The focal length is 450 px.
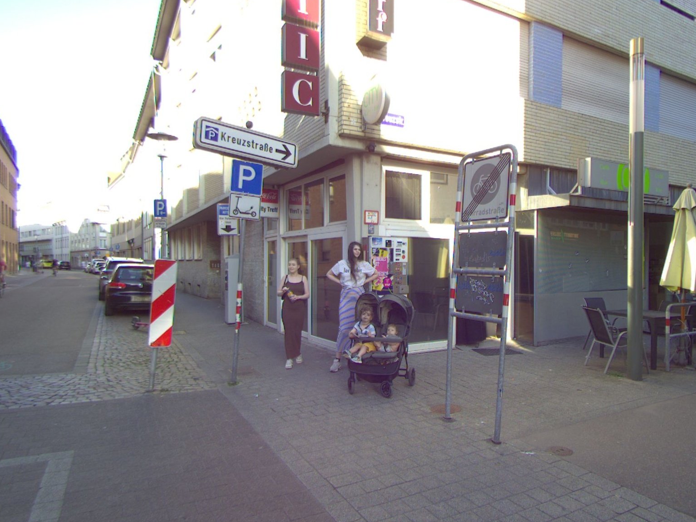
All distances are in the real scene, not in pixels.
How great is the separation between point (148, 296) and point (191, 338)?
382 cm

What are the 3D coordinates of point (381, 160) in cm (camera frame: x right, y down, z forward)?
(53, -155, 716)

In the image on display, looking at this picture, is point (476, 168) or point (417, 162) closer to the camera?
point (476, 168)

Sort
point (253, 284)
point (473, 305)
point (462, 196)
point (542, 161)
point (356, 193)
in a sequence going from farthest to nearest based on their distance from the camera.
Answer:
point (253, 284) > point (542, 161) > point (356, 193) > point (462, 196) > point (473, 305)

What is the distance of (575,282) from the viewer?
345 inches

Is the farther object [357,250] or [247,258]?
[247,258]

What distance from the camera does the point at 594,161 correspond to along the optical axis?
7.84m

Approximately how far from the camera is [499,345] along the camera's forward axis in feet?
25.5

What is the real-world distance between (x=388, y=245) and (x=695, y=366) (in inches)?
188

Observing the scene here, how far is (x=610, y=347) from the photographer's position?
7.25 m

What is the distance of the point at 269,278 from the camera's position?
10.7m

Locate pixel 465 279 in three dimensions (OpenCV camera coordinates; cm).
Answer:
(113, 17, 429)

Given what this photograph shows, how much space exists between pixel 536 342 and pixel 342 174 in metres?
4.65

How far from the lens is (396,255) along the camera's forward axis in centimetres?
675

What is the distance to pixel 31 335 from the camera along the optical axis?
8903mm

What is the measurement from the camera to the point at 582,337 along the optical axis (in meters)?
7.86

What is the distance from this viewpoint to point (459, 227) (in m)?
4.40

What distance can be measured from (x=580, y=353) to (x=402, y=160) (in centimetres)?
421

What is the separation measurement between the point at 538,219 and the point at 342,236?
3751 millimetres

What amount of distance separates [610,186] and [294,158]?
5.71 meters

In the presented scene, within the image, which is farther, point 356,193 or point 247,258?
point 247,258

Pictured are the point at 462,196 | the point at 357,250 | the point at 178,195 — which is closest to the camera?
the point at 462,196

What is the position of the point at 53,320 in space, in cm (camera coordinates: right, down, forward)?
(-711, 137, 1102)
